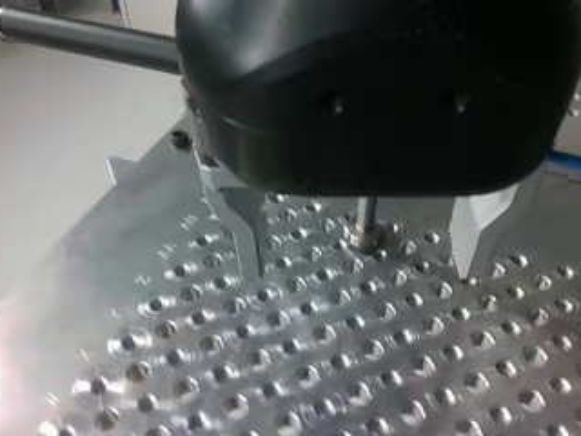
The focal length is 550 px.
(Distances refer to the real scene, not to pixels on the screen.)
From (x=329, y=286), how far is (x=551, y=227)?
0.114 m

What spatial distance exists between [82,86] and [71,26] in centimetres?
134.3

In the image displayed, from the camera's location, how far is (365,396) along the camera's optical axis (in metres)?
0.199

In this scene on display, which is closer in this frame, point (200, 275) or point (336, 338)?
point (336, 338)

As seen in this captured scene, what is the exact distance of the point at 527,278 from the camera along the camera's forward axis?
238mm

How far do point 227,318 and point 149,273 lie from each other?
0.145ft

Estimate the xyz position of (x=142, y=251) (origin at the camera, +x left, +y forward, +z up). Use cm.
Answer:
(6.7, 25.5, -1.5)

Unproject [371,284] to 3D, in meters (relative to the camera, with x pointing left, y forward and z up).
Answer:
(-0.035, 0.239, -0.029)

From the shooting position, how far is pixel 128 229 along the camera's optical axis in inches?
10.47

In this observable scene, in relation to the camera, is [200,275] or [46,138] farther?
[46,138]

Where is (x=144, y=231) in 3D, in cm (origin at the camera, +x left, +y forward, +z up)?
(6.9, 26.4, -0.6)

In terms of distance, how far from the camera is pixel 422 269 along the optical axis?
246mm

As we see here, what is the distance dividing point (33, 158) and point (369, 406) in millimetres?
1478

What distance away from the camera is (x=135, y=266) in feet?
0.814

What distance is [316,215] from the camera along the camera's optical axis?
10.66 inches

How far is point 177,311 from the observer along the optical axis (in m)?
0.230

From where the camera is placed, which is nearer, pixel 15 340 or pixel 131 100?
pixel 15 340

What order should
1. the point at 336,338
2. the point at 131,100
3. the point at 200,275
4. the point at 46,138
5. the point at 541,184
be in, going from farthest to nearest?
the point at 131,100
the point at 46,138
the point at 541,184
the point at 200,275
the point at 336,338

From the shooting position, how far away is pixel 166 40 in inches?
18.52

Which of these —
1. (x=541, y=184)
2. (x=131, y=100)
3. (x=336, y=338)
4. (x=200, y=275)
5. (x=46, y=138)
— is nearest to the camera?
(x=336, y=338)

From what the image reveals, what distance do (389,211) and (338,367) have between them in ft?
0.305

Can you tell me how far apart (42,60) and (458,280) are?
75.35 inches

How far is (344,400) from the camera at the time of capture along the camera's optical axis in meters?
0.198
